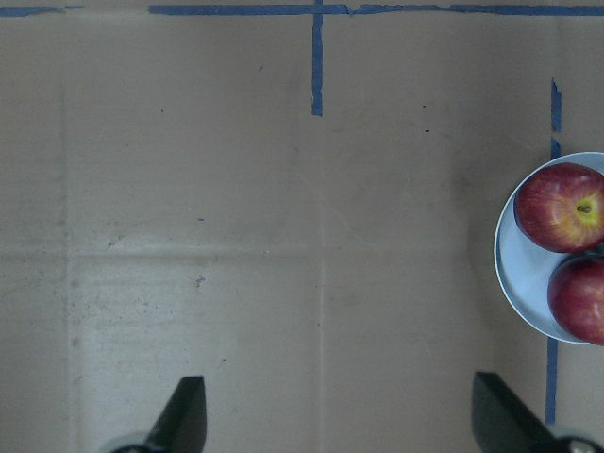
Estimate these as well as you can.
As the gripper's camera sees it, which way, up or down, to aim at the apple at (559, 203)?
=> In the wrist camera frame, the gripper points at the apple at (559, 203) by going up.
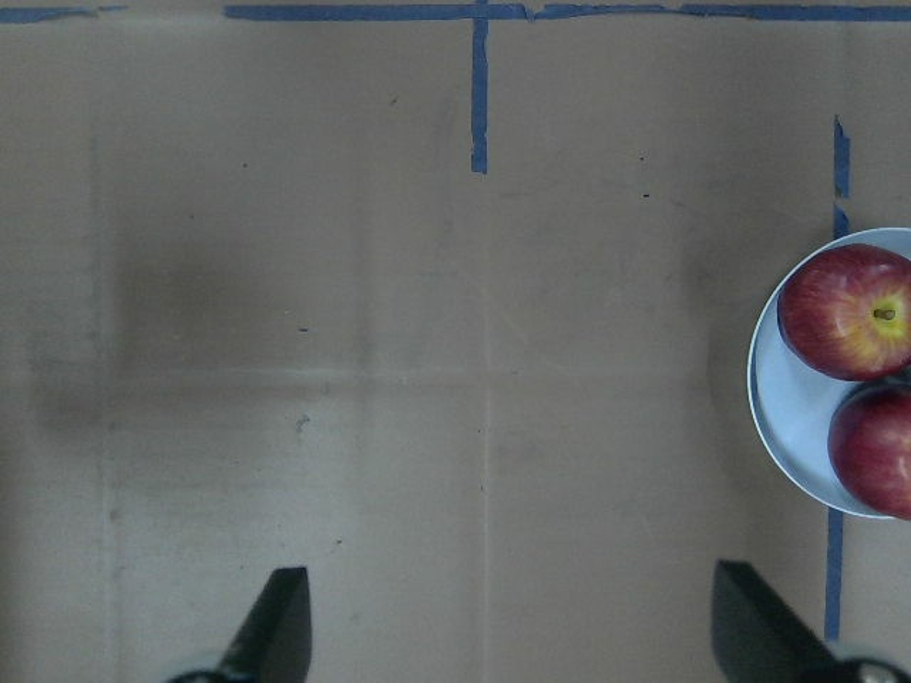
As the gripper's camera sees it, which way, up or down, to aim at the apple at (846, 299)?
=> In the wrist camera frame, the gripper points at the apple at (846, 299) by going up.
